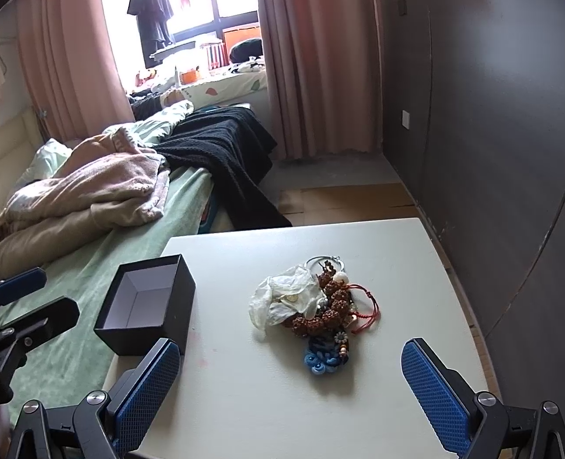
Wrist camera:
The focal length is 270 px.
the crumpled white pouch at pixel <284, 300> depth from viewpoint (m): 0.293
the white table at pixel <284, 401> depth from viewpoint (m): 0.217
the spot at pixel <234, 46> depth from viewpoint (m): 1.613
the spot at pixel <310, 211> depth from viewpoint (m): 1.273
